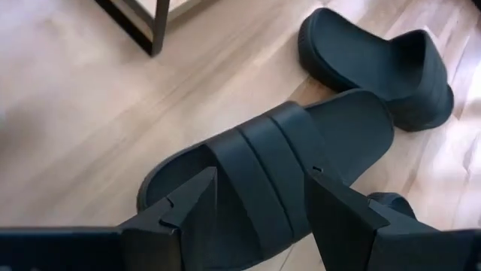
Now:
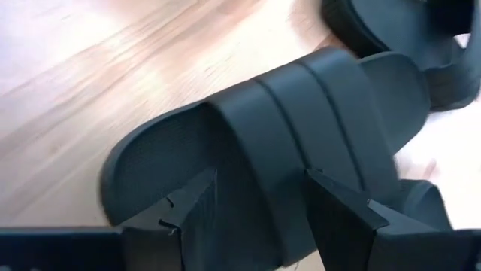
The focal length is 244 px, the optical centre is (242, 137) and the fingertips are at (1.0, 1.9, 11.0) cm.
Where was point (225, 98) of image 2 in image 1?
[215, 142]
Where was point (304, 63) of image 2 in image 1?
[269, 115]
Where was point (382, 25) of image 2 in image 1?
[351, 67]
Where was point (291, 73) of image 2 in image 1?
[262, 123]
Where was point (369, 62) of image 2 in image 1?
[335, 101]
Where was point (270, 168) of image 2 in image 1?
[249, 189]
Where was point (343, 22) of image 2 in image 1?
[316, 68]
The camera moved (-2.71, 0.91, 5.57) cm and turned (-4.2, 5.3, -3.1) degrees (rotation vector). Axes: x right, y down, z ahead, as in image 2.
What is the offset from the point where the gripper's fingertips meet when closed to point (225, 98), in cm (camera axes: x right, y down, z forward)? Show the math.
Match in image 1: (215, 142)
Lens distortion: small
Corrected for the turn = (215, 142) rotated by (4.2, -5.3, 3.1) degrees = (192, 122)
Disparity in x = 192 - 225 = -33 px
Pixels from centre = 192 - 242 = -50 px
Depth = (focal length * move right - pixels from centre * move ahead) / disparity = (244 * (-2.71) - (-50) * 5.57) / (-33) = (-661.24 - (-278.5)) / (-33) = -382.74 / (-33) = 11.6 cm
Right of the camera = (x - centre x) * depth / focal length = (225 - 242) * 11.6 / 244 = -0.8 cm
Down from the camera = (y - centre y) * depth / focal length = (98 - 137) * 11.6 / 244 = -1.9 cm
Offset = (right, down, depth) - fingertips = (-0.8, -1.9, 11.6) - (1.0, 1.9, 11.0) = (-1.8, -3.8, 0.6) cm
Between the fingers? no
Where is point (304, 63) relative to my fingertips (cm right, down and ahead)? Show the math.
Match in image 1: (269, 115)
Lens distortion: small
Corrected for the turn = (269, 115) rotated by (4.2, -5.3, 3.1) degrees = (248, 98)
Disparity in x = 248 - 304 = -56 px
Pixels from centre = 248 - 242 = 6 px
Depth = (focal length * move right - pixels from centre * move ahead) / disparity = (244 * (-2.71) - 6 * 5.57) / (-56) = (-661.24 - 33.42) / (-56) = -694.66 / (-56) = 12.4 cm
Right of the camera = (x - centre x) * depth / focal length = (304 - 242) * 12.4 / 244 = 3.2 cm
Down from the camera = (y - centre y) * depth / focal length = (63 - 137) * 12.4 / 244 = -3.8 cm
Offset = (right, down, depth) - fingertips = (3.2, -3.8, 12.4) - (1.0, 1.9, 11.0) = (2.2, -5.7, 1.4) cm
Between the fingers? no
